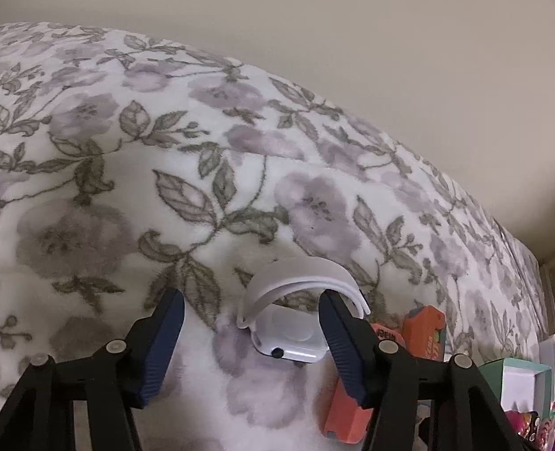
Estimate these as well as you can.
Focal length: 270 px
The white watch located at <295, 319> appears at a camera distance of 130 mm.
Pixel <399, 103> appears at a camera distance of 301 mm.
The distance separating pixel <106, 275> and the white watch located at <295, 319> is roughly 100 mm.
The distance between the camera and pixel <183, 59> comes out to 259 mm.
